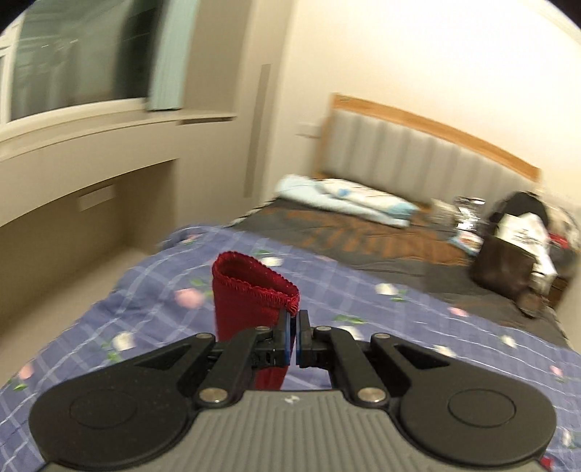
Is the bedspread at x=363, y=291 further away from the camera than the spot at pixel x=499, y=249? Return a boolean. False
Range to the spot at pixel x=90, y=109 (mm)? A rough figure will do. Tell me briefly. About 1045 mm from the camera.
